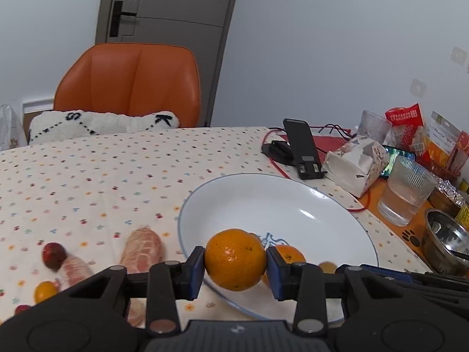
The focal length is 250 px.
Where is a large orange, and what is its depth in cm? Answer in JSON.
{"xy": [234, 260], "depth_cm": 13.2}
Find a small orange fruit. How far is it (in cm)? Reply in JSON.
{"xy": [294, 255], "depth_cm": 21.3}
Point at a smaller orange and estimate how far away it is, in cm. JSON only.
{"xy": [44, 291], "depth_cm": 14.6}
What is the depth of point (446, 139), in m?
0.562
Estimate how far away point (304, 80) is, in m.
1.089
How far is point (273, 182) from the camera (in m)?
0.323
